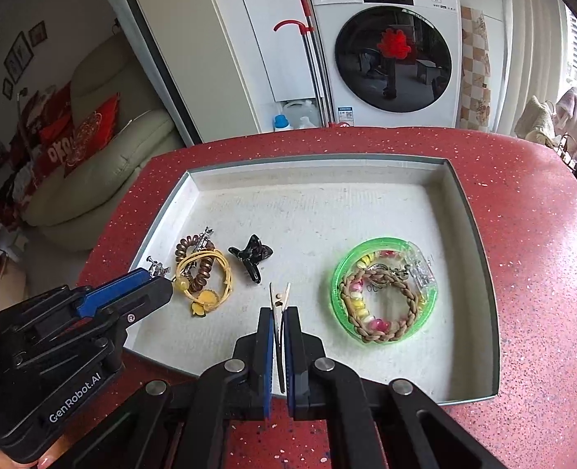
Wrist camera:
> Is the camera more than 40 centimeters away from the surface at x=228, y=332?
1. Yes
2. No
2. No
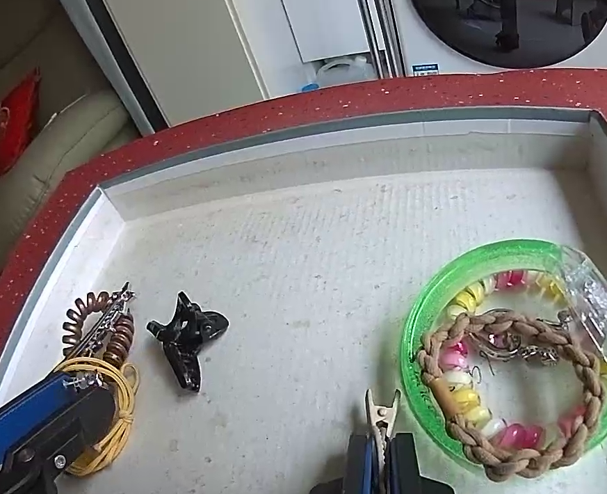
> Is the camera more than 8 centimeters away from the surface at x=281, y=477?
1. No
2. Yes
2. Yes
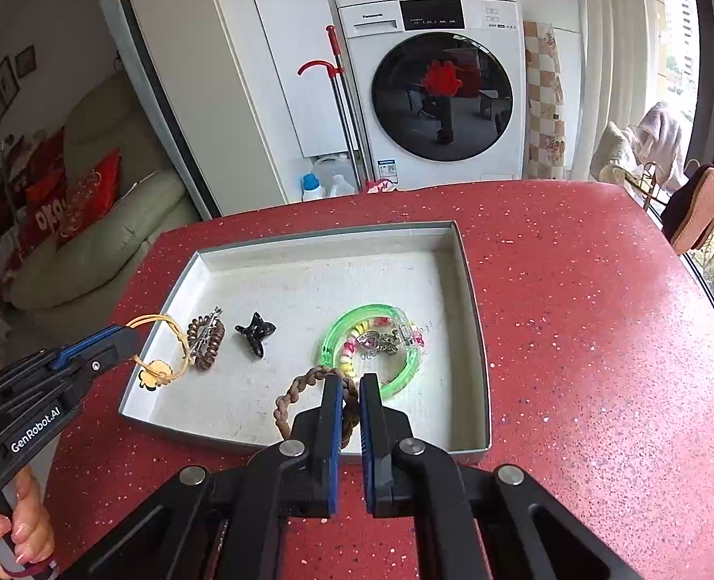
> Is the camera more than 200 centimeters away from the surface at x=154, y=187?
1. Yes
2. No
2. No
